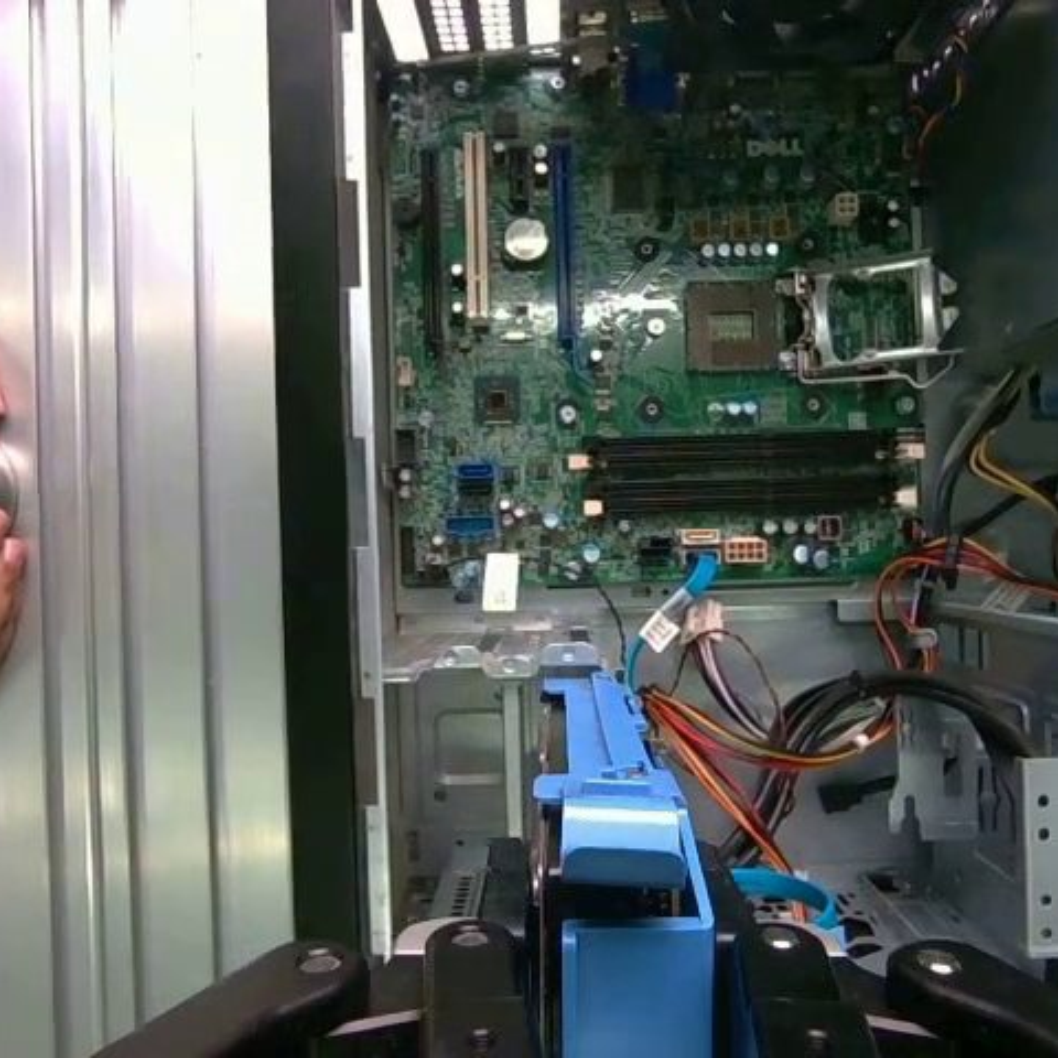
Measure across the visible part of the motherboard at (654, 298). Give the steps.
Real span: about 23.1 cm
Opposite edges: (653, 79), (657, 581)
Span in pixels = sqrt((657 - 653)^2 + (581 - 79)^2) = 502 px
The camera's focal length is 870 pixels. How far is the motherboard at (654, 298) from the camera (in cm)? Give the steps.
Distance from the camera = focal length * real span / span in pixels = 870 * 23.1 / 502 = 40.0 cm
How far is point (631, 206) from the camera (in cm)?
40.6
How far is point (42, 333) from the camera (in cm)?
42.6
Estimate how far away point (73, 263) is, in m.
0.426
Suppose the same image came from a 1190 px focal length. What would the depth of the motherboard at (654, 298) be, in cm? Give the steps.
Distance from the camera = focal length * real span / span in pixels = 1190 * 23.1 / 502 = 54.8 cm
